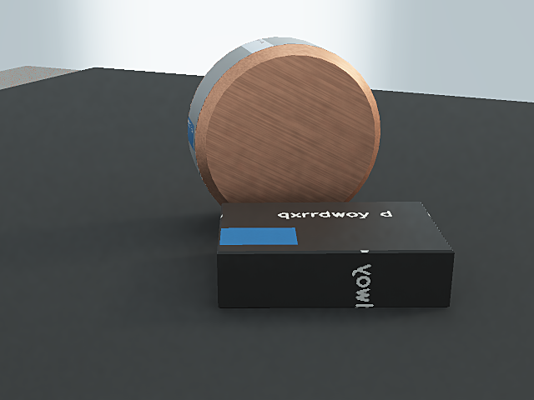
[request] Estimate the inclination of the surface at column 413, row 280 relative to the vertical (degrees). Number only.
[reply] 0
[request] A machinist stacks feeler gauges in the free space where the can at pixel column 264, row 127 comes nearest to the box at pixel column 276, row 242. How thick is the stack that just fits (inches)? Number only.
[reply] 0.6
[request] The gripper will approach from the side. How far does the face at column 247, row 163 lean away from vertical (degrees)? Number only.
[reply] 0
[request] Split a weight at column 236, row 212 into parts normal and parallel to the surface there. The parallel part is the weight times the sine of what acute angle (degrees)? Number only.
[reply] 0
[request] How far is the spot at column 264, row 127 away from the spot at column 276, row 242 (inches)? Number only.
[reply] 2.7
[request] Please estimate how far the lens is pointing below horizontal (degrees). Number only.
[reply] 19
